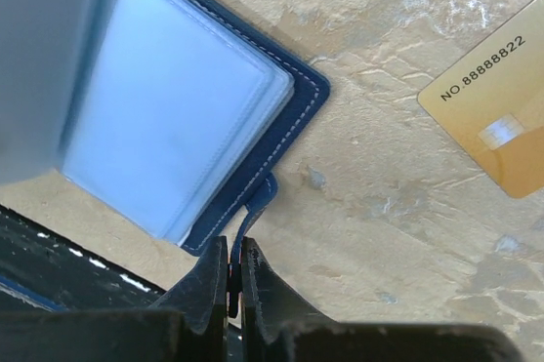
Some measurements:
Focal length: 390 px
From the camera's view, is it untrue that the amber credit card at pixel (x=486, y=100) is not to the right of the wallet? Yes
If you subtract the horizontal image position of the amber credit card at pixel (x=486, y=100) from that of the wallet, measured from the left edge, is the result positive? No
